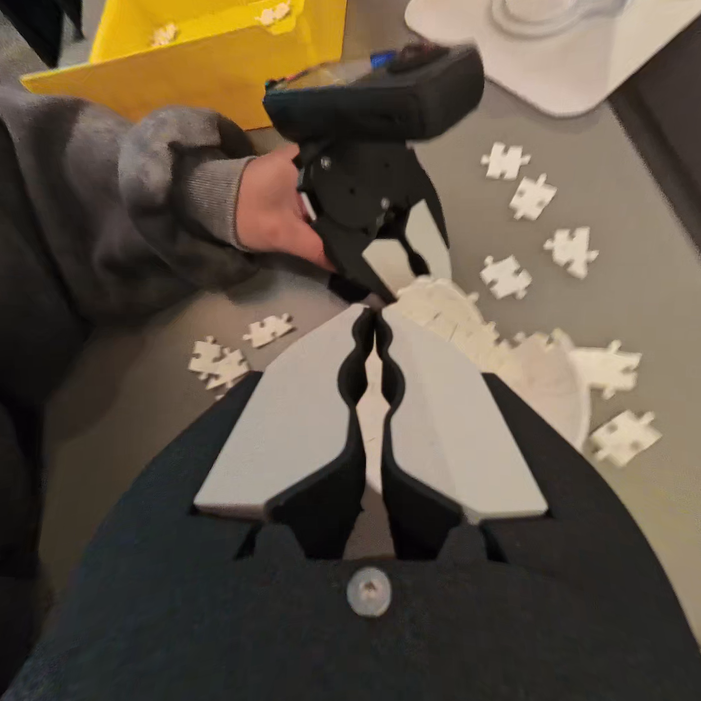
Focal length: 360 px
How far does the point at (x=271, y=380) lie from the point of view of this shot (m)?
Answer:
I'd say 0.093 m.
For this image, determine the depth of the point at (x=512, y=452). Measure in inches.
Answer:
That's 2.8 in.
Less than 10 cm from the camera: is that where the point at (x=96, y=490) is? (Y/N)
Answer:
N
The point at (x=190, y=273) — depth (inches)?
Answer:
It's 12.2 in away.
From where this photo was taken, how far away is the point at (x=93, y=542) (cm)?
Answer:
I'd estimate 6.2 cm.
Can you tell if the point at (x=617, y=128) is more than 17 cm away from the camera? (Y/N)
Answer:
Y
